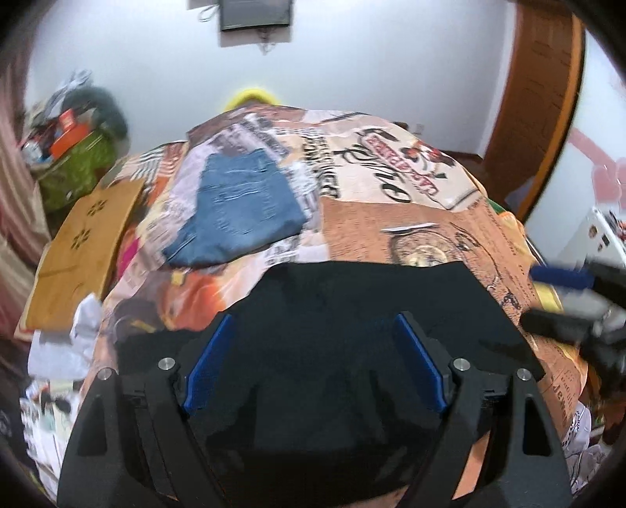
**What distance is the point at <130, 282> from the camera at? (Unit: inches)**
It's about 11.2 inches away.

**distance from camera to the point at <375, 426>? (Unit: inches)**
5.7 inches.

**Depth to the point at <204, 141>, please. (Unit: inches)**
It's about 24.1 inches away.

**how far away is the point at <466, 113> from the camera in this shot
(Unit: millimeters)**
I'd say 1581 millimeters.

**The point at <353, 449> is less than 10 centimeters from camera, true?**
No

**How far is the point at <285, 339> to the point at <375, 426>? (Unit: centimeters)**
About 11.5 centimeters, straight-line.

